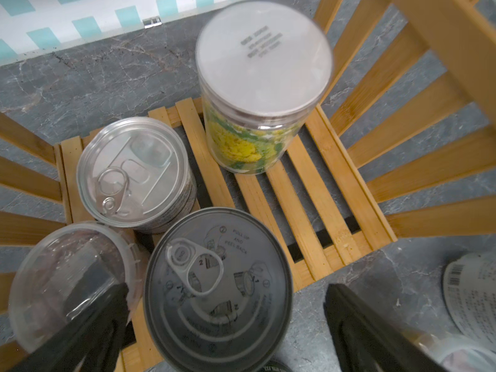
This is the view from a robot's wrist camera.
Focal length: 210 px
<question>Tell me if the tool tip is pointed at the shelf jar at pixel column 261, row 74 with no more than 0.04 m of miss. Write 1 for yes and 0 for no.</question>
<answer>0</answer>
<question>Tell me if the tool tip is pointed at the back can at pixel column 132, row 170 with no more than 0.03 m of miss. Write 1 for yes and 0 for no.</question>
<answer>0</answer>
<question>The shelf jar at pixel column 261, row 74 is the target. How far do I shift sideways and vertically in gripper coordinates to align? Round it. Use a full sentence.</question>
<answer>The alignment correction needed for the shelf jar at pixel column 261, row 74 in the gripper frame is 2 cm right and 8 cm up.</answer>
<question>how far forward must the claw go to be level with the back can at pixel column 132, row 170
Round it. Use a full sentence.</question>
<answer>To be level with the back can at pixel column 132, row 170, the gripper must still advance 7 cm.</answer>
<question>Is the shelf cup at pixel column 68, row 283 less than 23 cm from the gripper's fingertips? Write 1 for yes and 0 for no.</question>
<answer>1</answer>
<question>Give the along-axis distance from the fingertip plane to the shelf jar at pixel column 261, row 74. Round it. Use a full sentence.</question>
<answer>Only counting the approach direction, the shelf jar at pixel column 261, row 74 is forward of the fingertip plane by 7 cm.</answer>
